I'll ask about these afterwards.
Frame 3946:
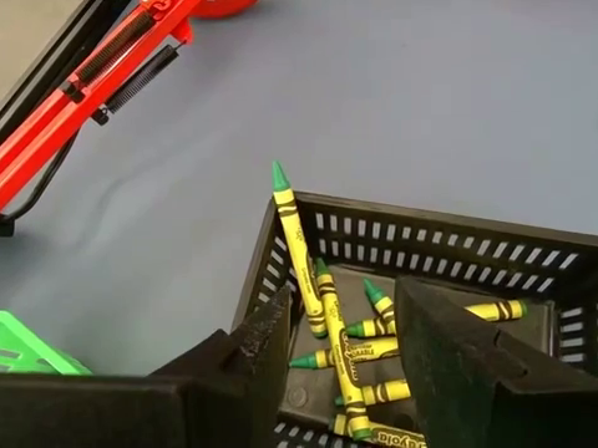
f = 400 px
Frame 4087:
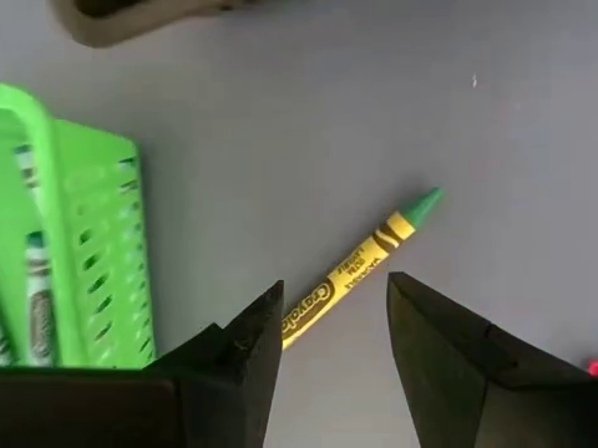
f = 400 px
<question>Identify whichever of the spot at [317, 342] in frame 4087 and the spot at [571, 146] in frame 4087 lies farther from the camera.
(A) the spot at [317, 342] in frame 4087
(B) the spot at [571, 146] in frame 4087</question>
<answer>A</answer>
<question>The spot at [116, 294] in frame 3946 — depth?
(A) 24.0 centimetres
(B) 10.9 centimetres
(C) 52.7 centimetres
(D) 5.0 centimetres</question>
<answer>A</answer>
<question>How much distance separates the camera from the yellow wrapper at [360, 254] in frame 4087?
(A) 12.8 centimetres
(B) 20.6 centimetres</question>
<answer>A</answer>
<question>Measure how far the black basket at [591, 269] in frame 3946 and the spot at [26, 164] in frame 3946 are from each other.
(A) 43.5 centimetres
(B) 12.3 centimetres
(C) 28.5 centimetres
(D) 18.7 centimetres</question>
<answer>C</answer>
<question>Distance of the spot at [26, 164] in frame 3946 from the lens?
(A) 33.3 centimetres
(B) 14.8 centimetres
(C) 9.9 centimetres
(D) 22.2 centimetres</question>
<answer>D</answer>
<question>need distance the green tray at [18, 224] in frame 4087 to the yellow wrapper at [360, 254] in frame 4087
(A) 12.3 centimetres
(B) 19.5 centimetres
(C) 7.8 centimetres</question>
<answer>A</answer>
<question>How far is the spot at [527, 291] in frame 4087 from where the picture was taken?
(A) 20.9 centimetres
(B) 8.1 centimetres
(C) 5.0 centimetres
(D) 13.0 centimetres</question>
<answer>D</answer>
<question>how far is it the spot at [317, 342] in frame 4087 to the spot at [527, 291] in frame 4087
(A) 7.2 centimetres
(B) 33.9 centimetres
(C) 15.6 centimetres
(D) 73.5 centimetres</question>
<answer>A</answer>
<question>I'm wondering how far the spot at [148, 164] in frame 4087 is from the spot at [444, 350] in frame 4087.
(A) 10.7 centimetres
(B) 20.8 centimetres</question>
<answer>A</answer>
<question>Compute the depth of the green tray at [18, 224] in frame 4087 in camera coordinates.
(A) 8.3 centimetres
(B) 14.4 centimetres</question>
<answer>B</answer>
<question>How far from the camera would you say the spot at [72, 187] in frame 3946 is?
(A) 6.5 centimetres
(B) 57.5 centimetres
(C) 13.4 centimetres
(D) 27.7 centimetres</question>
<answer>D</answer>
